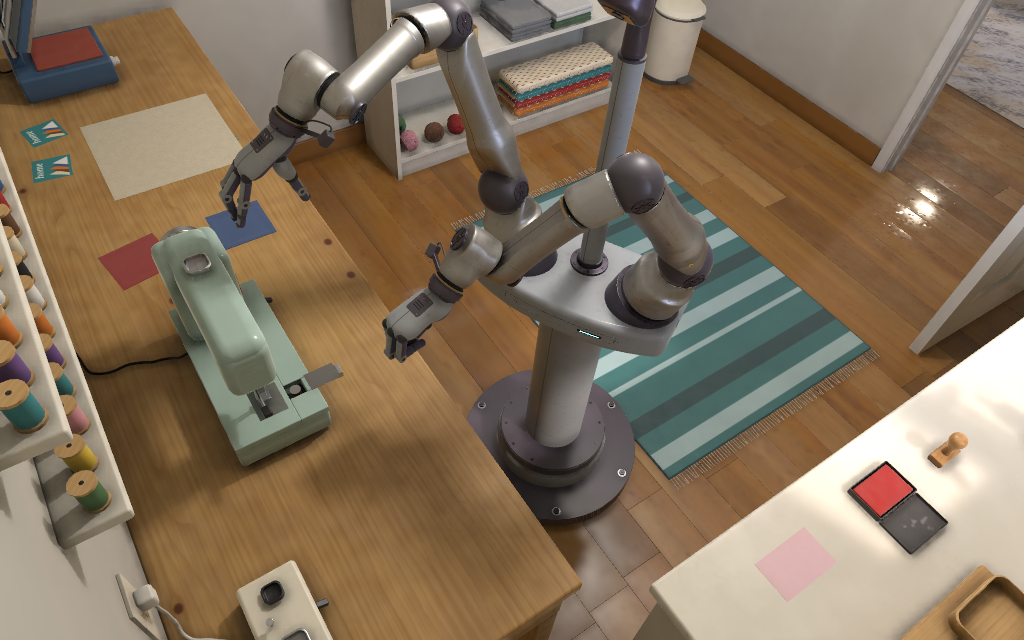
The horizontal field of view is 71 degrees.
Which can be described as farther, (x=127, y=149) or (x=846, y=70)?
(x=846, y=70)

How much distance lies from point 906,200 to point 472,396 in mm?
2196

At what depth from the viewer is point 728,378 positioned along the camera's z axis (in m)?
2.51

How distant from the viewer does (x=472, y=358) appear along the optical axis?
2.50 m

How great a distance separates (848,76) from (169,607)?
3.35 m

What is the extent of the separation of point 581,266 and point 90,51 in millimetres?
1532

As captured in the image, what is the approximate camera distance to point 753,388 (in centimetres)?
248.8

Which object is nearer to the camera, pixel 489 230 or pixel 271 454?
pixel 271 454

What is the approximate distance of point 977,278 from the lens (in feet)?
7.61

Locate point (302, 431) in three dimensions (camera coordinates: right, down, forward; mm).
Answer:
(-396, 211, 1362)

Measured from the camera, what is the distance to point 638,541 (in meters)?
2.12

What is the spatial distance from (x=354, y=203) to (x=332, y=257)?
1.33 metres

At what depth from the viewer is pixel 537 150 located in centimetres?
326.5

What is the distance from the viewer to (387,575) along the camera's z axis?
1232 mm

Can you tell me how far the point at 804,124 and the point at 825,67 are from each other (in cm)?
28.2

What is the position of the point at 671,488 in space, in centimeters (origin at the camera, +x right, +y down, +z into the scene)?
(49.4, 52.2, 223.2)

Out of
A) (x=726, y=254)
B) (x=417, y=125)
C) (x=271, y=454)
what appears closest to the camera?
(x=271, y=454)

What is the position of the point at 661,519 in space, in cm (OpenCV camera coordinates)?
(44.9, 60.0, 216.5)

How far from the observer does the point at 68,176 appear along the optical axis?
5.958 feet

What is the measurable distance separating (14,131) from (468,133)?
1314 mm

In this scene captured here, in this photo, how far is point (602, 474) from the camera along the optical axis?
2197 millimetres

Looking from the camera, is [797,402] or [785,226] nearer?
[797,402]

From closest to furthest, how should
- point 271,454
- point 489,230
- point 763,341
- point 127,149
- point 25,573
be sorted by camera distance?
point 25,573 → point 271,454 → point 489,230 → point 127,149 → point 763,341
